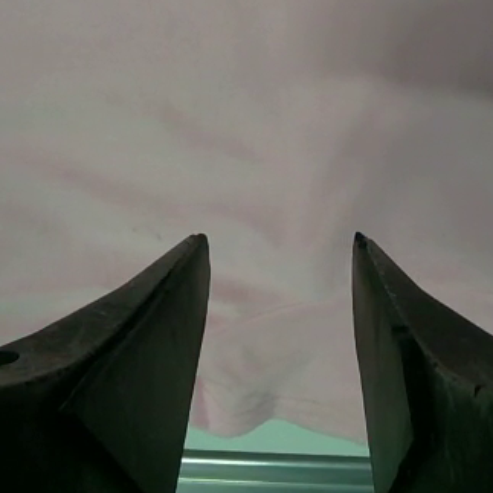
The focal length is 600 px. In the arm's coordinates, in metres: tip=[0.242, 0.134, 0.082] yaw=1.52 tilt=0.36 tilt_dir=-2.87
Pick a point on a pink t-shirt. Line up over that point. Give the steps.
Pink t-shirt: pixel (464, 38)
Spot straight below the gripper: (311, 125)
Offset right in the picture ≈ 0.049 m
Offset up in the picture ≈ 0.033 m
Picture right, in the arm's axes = (cos(yaw), sin(yaw)) = (cos(1.52), sin(1.52)) = (0.051, 0.999)
Picture up, in the arm's axes = (-sin(yaw), cos(yaw)) = (-0.999, 0.051)
Move = offset right · picture right + offset up · picture up = 0.049 · (0.051, 0.999) + 0.033 · (-0.999, 0.051) = (-0.030, 0.051) m
Goal = tip + move = (0.242, 0.134) + (-0.030, 0.051) = (0.212, 0.185) m
Distance to move = √((-0.030)² + 0.051²) = 0.059 m
Lined up already (within 0.02 m)? 0.059 ≥ 0.02, so no
